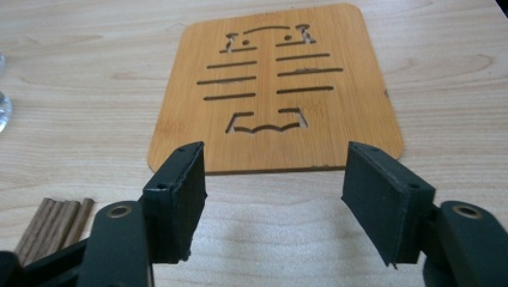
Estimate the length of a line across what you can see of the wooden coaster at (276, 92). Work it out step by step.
Actual size ~ 14.1 cm
Edge pixels: (162, 108), (382, 80)
Apparent size = sqrt((382 - 162)**2 + (108 - 80)**2) = 222 px
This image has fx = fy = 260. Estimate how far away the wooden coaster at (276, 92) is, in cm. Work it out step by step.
Depth = focal length * actual size / apparent size = 260 * 14.1 / 222 = 16.5 cm
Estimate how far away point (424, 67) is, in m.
0.16
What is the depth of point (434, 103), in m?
0.14
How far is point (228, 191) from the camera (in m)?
0.14
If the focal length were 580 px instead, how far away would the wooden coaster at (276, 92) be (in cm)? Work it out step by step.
Depth = focal length * actual size / apparent size = 580 * 14.1 / 222 = 36.8 cm
